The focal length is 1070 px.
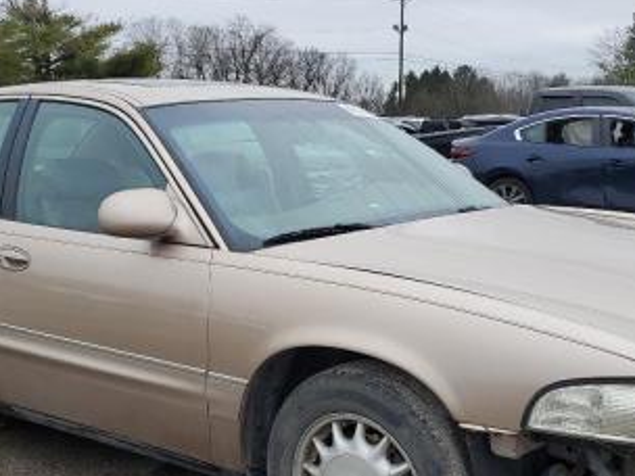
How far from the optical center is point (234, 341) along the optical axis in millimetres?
3237

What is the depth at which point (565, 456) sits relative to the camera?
109 inches

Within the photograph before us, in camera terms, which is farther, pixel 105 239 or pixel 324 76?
pixel 324 76

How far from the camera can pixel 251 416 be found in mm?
3279

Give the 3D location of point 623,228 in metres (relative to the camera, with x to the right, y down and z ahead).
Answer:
(1.11, -0.03, 3.93)

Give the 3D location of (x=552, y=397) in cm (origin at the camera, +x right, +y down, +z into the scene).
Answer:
(58, 39, 262)

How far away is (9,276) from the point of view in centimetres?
393

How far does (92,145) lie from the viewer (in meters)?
3.91

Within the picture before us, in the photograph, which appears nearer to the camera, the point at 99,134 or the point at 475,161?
the point at 99,134

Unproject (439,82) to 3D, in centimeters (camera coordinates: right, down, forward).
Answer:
(852, -1080, 7631)

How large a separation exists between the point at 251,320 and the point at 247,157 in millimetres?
791

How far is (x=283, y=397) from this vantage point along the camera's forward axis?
10.9ft

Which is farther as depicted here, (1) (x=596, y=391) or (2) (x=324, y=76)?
(2) (x=324, y=76)

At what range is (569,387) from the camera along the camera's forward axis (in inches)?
103

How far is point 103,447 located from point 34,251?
1067mm

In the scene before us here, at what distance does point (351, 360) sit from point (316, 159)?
41.7 inches

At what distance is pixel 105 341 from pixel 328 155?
1.07m

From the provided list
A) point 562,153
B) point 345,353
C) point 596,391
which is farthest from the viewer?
point 562,153

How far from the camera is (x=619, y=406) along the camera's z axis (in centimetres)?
256

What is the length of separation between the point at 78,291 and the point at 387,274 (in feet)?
3.90

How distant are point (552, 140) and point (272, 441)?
9.88 meters

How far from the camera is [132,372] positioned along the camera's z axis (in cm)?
352

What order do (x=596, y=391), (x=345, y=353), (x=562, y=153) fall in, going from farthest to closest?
1. (x=562, y=153)
2. (x=345, y=353)
3. (x=596, y=391)
